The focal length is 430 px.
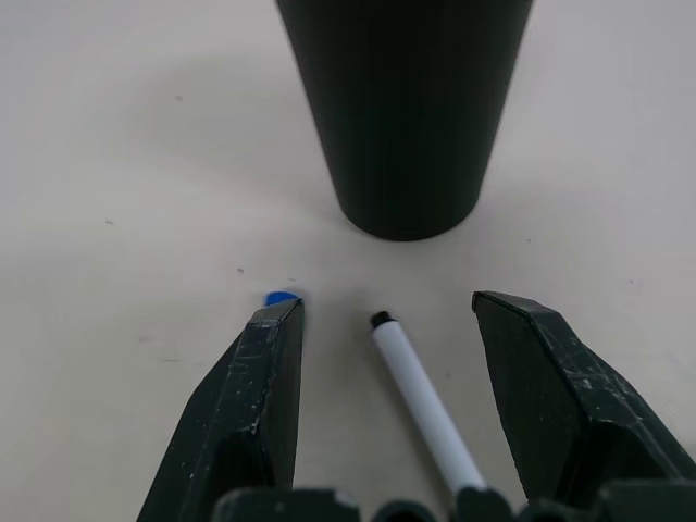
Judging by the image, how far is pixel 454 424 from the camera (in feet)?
0.412

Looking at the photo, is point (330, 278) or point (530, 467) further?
point (330, 278)

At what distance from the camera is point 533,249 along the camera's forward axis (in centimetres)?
15.7

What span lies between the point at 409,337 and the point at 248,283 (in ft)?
0.210

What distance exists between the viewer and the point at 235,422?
60mm

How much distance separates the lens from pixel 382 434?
5.01 inches

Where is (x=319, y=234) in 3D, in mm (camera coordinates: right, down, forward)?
(-12, -11, 172)

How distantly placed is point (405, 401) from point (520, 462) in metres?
0.055

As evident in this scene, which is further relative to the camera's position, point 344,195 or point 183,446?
point 344,195

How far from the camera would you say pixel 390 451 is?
0.125 meters

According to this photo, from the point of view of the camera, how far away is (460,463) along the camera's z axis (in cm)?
12.0

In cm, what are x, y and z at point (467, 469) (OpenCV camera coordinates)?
(3.3, 5.8, 11.9)

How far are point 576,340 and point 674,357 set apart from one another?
0.085 m

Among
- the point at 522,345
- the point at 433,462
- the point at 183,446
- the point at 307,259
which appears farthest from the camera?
the point at 307,259

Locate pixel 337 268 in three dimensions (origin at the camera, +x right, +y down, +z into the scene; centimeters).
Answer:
(-0.5, 0.2, 16.2)

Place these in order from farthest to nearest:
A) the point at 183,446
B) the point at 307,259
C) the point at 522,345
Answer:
the point at 307,259 → the point at 522,345 → the point at 183,446

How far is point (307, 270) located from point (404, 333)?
45 mm

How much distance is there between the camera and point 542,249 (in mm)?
156

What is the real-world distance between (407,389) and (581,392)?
7.4 centimetres

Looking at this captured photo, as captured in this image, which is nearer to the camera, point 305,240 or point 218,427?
point 218,427

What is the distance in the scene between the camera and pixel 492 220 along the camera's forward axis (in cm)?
16.7

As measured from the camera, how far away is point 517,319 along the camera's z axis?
0.082 meters
